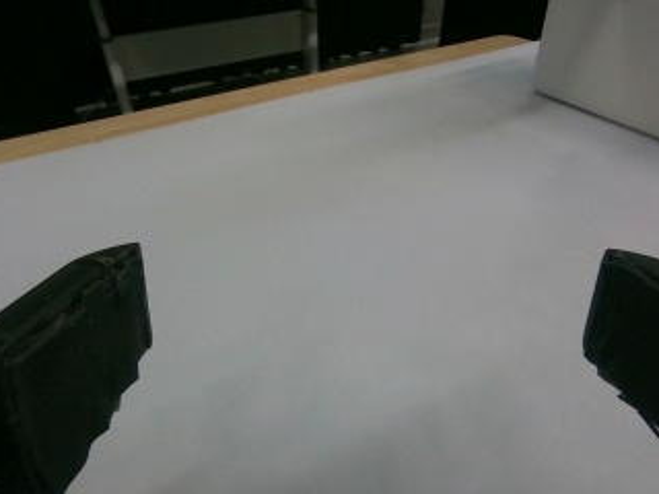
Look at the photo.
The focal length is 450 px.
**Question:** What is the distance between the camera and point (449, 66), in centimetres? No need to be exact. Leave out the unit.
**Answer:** 50

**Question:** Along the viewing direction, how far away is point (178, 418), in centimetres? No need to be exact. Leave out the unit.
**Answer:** 17

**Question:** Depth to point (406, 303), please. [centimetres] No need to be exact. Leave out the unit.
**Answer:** 22

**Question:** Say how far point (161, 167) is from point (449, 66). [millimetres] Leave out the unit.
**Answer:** 340

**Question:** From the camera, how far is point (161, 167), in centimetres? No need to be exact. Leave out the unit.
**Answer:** 33

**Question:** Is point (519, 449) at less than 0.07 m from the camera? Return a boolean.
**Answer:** false

